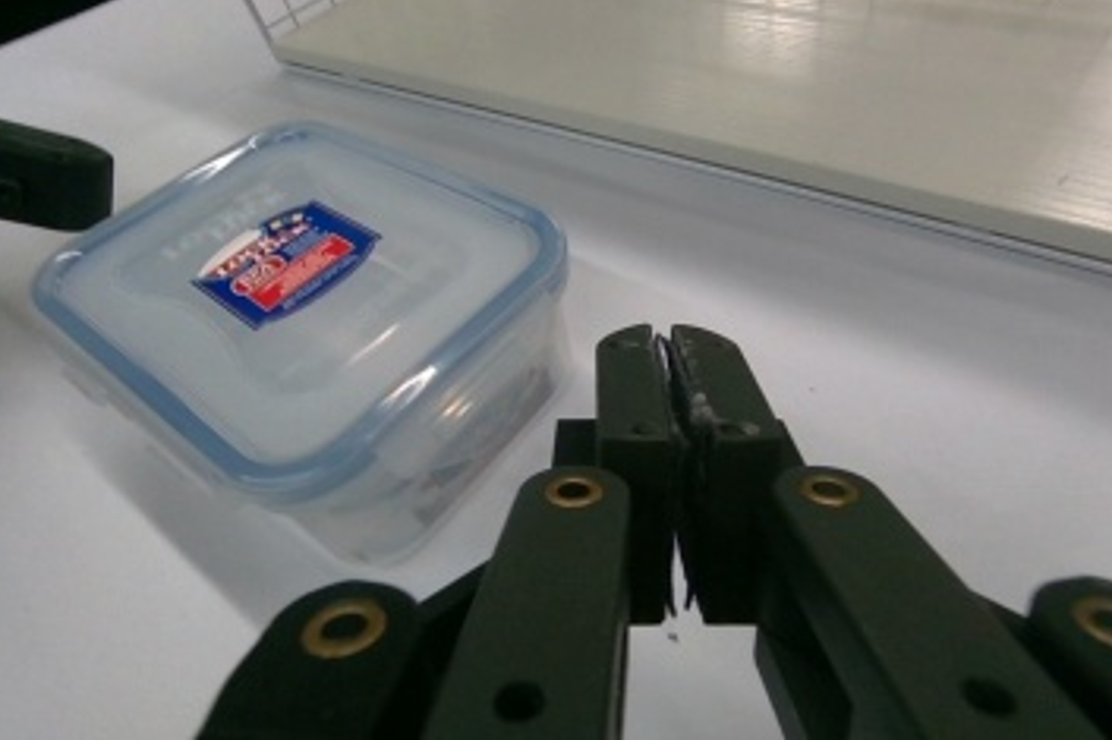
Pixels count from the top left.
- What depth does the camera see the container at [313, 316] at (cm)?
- About 14.6 centimetres
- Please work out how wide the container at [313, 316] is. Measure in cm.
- About 12.1 centimetres
